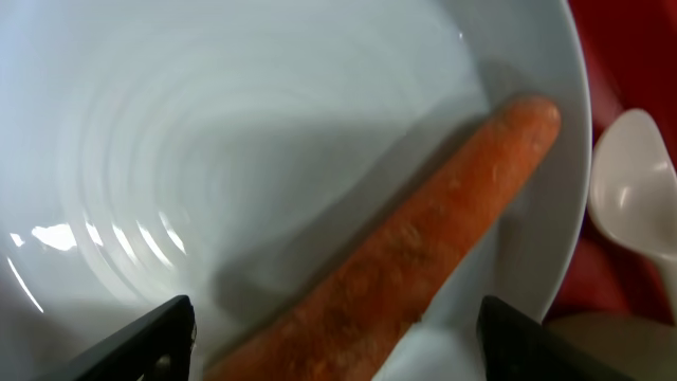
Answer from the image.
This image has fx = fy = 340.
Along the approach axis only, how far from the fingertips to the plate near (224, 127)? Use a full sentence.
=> Ignoring sideways offset, the plate near (224, 127) is ahead of the fingertips along the tool axis by 1.0 inches.
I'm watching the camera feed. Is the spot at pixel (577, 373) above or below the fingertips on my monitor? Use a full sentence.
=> The spot at pixel (577, 373) appears below the fingertips in the frame.
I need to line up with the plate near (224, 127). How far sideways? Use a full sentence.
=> Taken left-right from the claw, the plate near (224, 127) is located 1.3 inches left.
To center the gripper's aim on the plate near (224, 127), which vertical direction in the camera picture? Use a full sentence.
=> Per the wrist feed, pointing the jaws at the plate near (224, 127) needs a move up.
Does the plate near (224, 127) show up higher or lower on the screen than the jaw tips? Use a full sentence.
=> In the photo, the plate near (224, 127) appears higher than the jaw tips.
